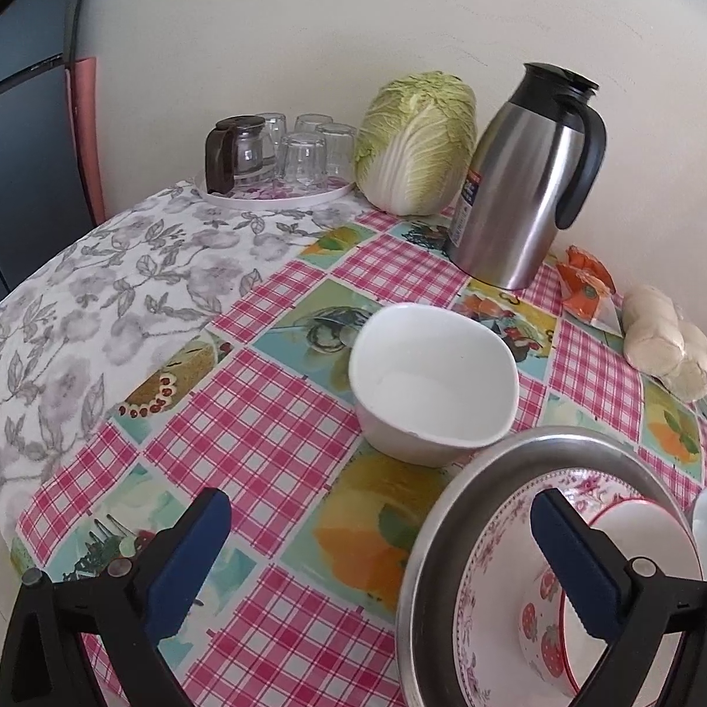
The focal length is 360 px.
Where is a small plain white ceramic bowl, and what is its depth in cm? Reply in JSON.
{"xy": [433, 381], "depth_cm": 29.2}
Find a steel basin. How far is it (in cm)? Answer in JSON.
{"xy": [511, 463], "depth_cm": 19.4}
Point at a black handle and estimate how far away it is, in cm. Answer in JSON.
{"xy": [595, 133], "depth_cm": 21.1}
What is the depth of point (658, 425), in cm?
31.1
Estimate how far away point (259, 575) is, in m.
0.19
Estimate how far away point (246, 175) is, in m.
0.45
